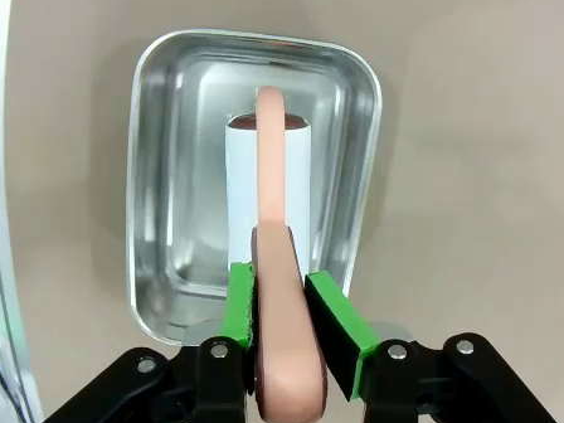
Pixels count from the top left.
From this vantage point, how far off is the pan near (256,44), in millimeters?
Around 230mm
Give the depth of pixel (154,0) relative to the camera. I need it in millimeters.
Around 256mm
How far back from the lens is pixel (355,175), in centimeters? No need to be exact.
Around 25cm
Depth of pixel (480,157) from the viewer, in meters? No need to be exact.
Around 0.29m
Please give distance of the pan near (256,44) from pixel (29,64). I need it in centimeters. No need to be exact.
Around 16cm
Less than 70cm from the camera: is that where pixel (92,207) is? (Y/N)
Y
